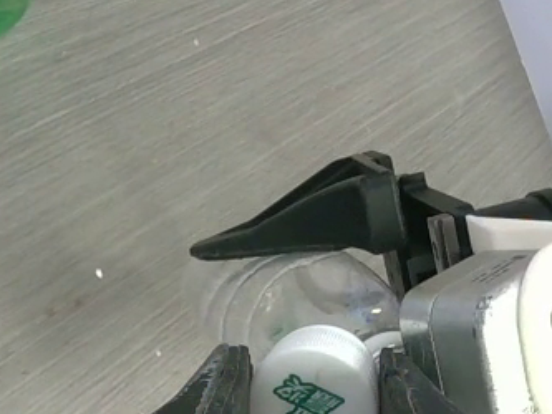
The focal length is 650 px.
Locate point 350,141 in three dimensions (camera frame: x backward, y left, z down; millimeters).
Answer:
(-535, -61, -52)

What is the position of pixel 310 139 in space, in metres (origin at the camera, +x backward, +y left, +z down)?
(-0.510, -0.028, -0.051)

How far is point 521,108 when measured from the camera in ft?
2.252

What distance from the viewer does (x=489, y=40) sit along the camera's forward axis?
0.669 m

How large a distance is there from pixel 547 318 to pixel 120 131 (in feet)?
1.101

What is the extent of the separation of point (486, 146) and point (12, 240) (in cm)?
45.3

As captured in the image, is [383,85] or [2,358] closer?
[2,358]

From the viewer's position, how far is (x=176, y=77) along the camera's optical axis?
451 millimetres

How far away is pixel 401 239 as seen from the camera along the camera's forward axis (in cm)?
18.7

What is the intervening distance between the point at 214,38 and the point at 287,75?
0.209 feet

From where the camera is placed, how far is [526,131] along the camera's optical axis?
687mm

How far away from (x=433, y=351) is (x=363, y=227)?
5.9 centimetres

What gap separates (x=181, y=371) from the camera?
418 mm

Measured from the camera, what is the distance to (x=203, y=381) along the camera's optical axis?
116 mm

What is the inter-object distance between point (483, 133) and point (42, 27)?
1.367 ft

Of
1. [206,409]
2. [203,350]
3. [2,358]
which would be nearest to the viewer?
[206,409]

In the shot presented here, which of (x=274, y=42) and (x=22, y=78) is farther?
(x=274, y=42)

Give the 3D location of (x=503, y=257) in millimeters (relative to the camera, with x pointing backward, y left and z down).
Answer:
(-150, -54, 12)

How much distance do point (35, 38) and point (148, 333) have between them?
0.186 meters

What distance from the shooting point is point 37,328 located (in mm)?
373

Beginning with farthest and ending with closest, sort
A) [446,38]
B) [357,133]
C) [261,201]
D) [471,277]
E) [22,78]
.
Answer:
1. [446,38]
2. [357,133]
3. [261,201]
4. [22,78]
5. [471,277]

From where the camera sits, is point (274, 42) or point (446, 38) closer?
point (274, 42)

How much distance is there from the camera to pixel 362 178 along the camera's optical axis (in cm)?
19.0
